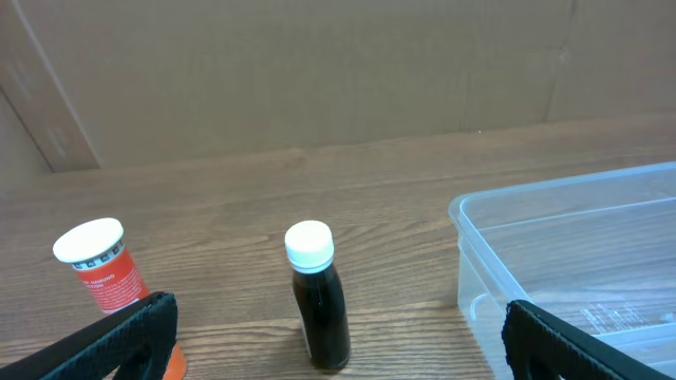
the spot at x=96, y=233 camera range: 8 inches.
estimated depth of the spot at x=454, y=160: 20 inches.
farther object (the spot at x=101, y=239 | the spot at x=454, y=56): The spot at x=454, y=56.
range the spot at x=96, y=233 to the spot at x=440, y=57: 20 inches.
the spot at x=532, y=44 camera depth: 21 inches.
